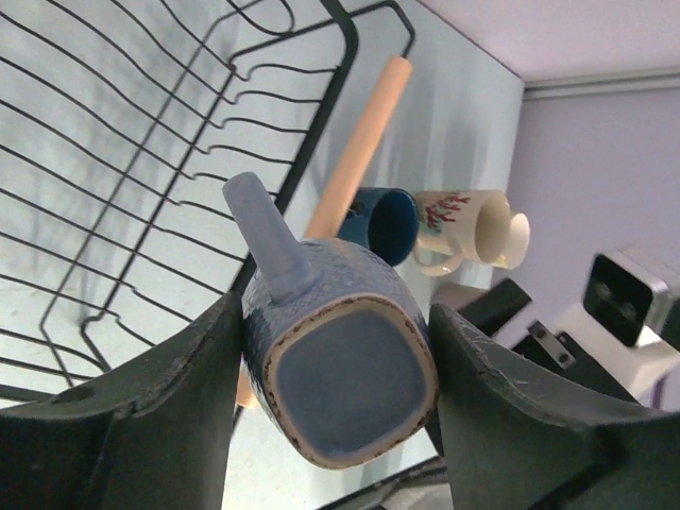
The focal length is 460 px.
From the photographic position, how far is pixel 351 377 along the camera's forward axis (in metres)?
0.11

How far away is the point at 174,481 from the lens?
75 millimetres

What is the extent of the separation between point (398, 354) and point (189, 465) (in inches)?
2.12

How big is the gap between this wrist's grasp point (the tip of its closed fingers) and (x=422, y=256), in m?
0.45

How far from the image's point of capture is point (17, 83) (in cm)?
32.8

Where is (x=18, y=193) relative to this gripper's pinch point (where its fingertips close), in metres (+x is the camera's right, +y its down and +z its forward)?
(-0.237, -0.063, 0.188)

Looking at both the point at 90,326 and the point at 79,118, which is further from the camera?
the point at 90,326

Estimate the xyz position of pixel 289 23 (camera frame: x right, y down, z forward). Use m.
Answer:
(-0.052, -0.242, 0.477)

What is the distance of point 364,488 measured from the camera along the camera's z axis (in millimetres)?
700

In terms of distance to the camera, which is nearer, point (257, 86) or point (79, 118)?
point (79, 118)

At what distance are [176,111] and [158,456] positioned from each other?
38.9 cm

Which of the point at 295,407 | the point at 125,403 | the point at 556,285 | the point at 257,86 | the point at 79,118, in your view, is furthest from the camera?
the point at 556,285

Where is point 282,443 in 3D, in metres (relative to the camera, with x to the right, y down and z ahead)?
(-0.071, 0.234, 0.564)

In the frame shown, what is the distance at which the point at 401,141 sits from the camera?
0.63 metres

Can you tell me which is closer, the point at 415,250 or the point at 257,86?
the point at 257,86

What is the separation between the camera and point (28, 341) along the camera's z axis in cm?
35.9

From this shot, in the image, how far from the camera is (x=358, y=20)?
21.30 inches

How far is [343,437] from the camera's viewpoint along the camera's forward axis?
11.3 cm

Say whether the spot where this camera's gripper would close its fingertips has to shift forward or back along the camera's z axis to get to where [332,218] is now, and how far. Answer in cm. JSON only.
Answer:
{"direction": "forward", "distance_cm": 14.3}

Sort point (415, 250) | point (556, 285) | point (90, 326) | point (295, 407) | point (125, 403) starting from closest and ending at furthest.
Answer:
1. point (125, 403)
2. point (295, 407)
3. point (90, 326)
4. point (415, 250)
5. point (556, 285)

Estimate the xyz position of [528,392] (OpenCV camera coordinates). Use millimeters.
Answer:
(31, 23, 74)

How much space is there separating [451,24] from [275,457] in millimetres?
646

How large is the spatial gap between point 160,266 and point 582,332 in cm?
34.6

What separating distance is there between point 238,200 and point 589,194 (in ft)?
2.69

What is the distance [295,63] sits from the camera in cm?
49.0

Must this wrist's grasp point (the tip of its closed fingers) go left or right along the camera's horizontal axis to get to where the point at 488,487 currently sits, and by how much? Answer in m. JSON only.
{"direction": "right", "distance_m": 0.025}
